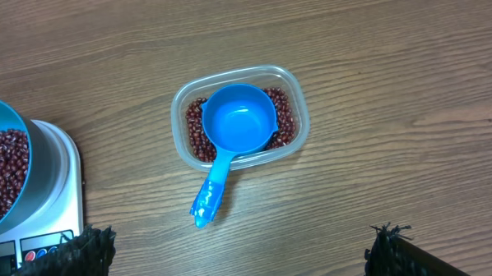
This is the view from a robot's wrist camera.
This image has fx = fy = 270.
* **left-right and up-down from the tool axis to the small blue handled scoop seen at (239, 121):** left by 8 millimeters and down by 49 millimeters
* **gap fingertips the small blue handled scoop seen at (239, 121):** 278 millimeters
